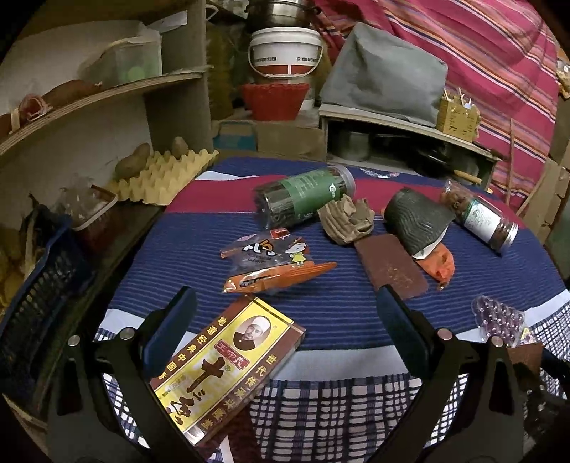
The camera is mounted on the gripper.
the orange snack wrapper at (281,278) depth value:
6.2 in.
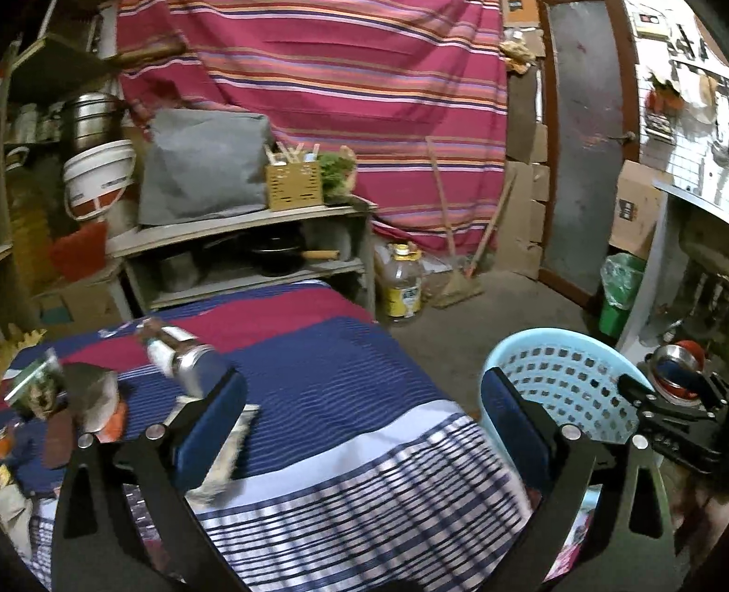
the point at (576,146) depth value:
41.8 in.
